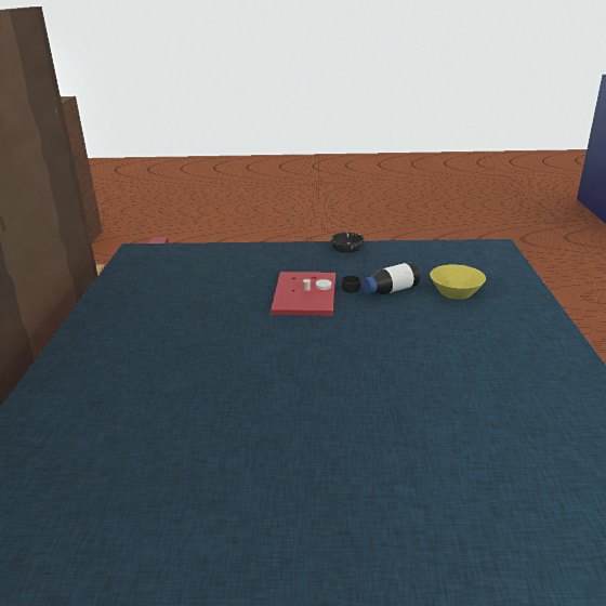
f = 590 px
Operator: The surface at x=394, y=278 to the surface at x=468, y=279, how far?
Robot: 15.4 cm
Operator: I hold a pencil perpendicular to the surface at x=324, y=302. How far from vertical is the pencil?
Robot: 0°
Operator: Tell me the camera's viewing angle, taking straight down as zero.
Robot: 62°
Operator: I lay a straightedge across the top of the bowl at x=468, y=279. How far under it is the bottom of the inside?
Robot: 2.6 cm
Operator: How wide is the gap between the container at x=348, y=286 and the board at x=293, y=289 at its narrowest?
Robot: 1.3 cm
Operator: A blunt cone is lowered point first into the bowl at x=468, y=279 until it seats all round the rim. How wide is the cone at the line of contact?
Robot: 9.8 cm
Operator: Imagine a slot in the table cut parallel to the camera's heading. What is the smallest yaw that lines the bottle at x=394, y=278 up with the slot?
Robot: 63°
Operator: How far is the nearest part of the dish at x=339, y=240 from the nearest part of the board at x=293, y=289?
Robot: 11.4 cm
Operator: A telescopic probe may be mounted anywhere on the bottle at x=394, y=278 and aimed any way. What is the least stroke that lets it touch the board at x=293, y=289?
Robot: 5.4 cm
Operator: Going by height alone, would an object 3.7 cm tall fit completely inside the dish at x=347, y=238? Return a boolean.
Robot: false
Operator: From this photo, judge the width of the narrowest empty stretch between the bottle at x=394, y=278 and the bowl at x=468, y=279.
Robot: 1.9 cm
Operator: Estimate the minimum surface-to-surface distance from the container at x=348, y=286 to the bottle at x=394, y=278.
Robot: 1.1 cm
